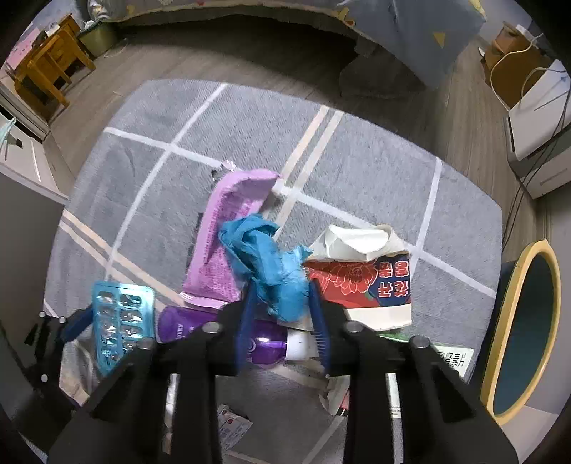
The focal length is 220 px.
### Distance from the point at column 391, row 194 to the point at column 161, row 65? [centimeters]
87.5 centimeters

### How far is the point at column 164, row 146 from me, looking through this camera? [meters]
0.187 meters

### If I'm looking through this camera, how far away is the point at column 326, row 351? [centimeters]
6.9 centimeters

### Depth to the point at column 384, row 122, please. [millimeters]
462 millimeters

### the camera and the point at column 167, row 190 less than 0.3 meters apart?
yes

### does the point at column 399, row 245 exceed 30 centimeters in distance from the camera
no

